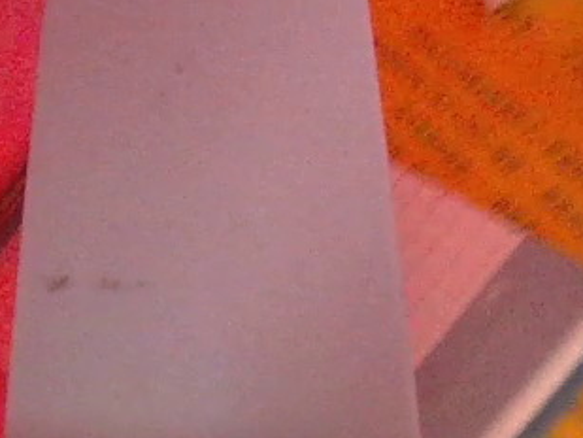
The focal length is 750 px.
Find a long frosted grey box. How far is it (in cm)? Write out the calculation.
Position in the image: (208, 227)
Endpoints: (17, 308), (404, 308)
Apparent size = 404 - 17 = 387 px
True size: about 3.4 cm
Distance from the camera = focal length * true size / apparent size = 750 * 3.4 / 387 = 6.6 cm
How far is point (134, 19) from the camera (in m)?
0.076
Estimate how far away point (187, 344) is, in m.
0.064
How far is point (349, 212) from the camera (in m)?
0.068
